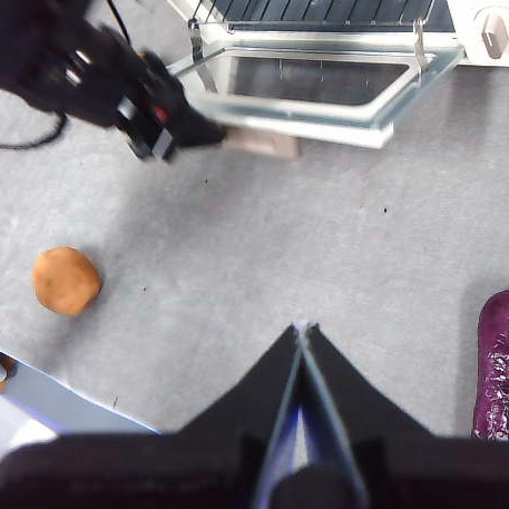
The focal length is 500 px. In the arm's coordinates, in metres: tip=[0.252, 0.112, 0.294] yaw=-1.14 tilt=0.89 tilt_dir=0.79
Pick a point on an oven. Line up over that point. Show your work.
Oven: pixel (498, 12)
Spot straight below the gripper: (459, 430)
Gap right in the image ≈ 0.076 m
Gap up in the image ≈ 0.273 m
Image right, in the arm's axes = (cos(yaw), sin(yaw)) = (cos(-1.14), sin(-1.14)) = (0.418, -0.909)
Image up, in the arm's axes = (-sin(yaw), cos(yaw)) = (0.909, 0.418)
Move = gap right * image right + gap up * image up = 0.076 * (0.418, -0.909) + 0.273 * (0.909, 0.418) = (0.280, 0.045) m
Target = tip + move = (0.252, 0.112) + (0.280, 0.045) = (0.532, 0.157) m
Distance to move = sqrt(0.280^2 + 0.045^2) = 0.284 m
Lined up before the move (within 0.02 m)? 0.284 >= 0.02, so no
